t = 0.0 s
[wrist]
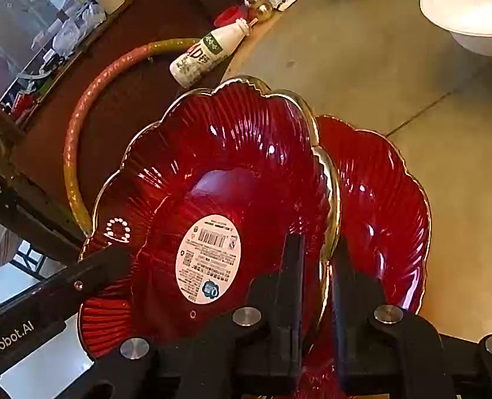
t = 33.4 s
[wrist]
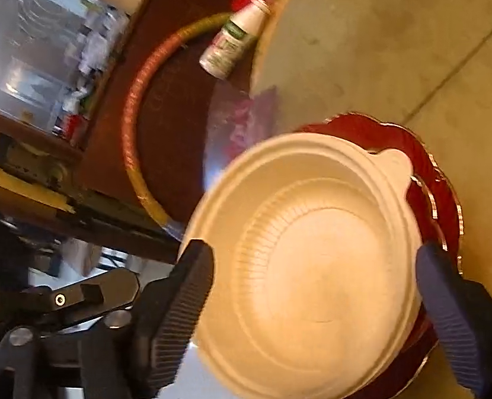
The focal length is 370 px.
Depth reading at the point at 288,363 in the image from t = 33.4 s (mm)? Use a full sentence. The distance from the camera to the point at 288,363 in the image from t = 33.4 s is 194 mm.
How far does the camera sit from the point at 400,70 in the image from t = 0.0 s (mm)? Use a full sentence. Looking through the camera, the point at 400,70 in the image from t = 0.0 s is about 320 mm away.
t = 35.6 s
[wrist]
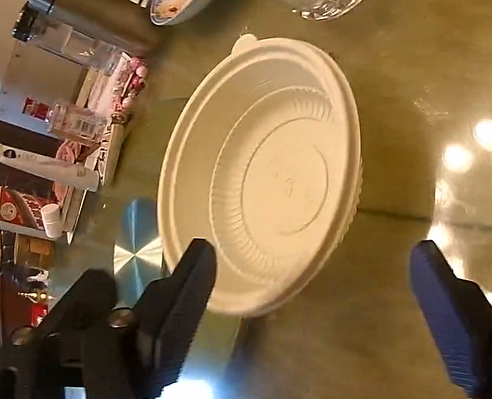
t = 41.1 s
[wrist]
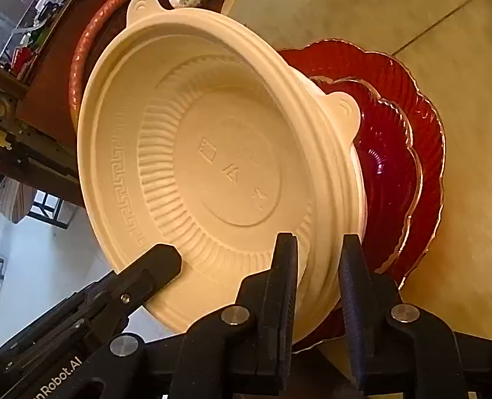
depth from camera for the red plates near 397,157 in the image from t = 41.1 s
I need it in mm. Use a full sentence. In camera coordinates, the red plates near 397,157 in the image from t = 41.1 s has a depth of 185 mm.
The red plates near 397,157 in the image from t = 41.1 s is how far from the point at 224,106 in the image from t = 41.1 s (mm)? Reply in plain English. Straight-line distance, the point at 224,106 in the image from t = 41.1 s to the red plates near 397,157 in the image from t = 41.1 s: 96 mm.
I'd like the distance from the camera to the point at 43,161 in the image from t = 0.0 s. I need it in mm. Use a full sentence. The depth of the point at 43,161 in the image from t = 0.0 s is 1034 mm.
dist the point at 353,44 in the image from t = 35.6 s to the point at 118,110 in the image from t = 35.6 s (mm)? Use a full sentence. A straight line from the point at 353,44 in the image from t = 35.6 s to the point at 118,110 in the image from t = 35.6 s would be 313 mm long.
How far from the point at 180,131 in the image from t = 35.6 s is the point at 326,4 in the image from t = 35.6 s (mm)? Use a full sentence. A straight line from the point at 326,4 in the image from t = 35.6 s to the point at 180,131 in the image from t = 35.6 s would be 125 mm long.
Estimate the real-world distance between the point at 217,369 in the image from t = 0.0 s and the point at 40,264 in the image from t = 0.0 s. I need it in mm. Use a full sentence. distance from the point at 217,369 in the image from t = 0.0 s to the point at 40,264 in the image from t = 0.0 s is roughly 2635 mm
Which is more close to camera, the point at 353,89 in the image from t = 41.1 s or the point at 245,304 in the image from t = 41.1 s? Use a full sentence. When the point at 353,89 in the image from t = 41.1 s and the point at 245,304 in the image from t = 41.1 s are compared by distance to the camera, the closer is the point at 245,304 in the image from t = 41.1 s.
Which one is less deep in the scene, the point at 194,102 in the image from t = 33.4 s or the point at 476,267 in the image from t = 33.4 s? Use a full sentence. From the camera's viewpoint, the closer of the point at 194,102 in the image from t = 33.4 s and the point at 476,267 in the image from t = 33.4 s is the point at 476,267 in the image from t = 33.4 s.
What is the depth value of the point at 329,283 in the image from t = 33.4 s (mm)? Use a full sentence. The point at 329,283 in the image from t = 33.4 s sits 208 mm from the camera.
